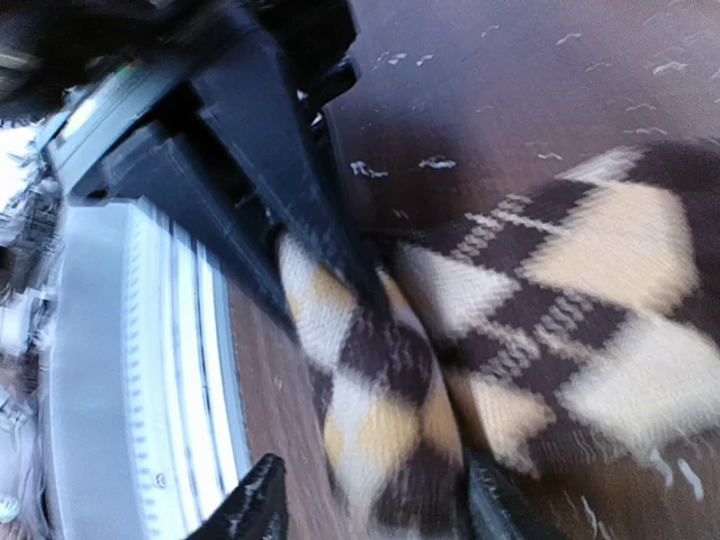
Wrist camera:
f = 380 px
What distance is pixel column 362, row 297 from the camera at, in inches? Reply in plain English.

Along the camera's viewing axis, pixel column 362, row 297 is 3.8 in out.

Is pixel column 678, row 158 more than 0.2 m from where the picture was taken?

no

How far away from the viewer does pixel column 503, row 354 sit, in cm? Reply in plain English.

The range from the camera to pixel column 503, row 354 is 9.6 cm.

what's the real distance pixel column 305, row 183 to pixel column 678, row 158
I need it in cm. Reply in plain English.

The distance separating pixel column 305, row 183 and pixel column 678, row 158 is roughly 10.9 cm.

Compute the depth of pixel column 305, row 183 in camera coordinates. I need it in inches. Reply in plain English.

In camera coordinates, pixel column 305, row 183 has a depth of 3.5 in.

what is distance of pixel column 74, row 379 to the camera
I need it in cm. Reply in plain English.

The estimated depth of pixel column 74, row 379 from the camera is 34.7 cm.

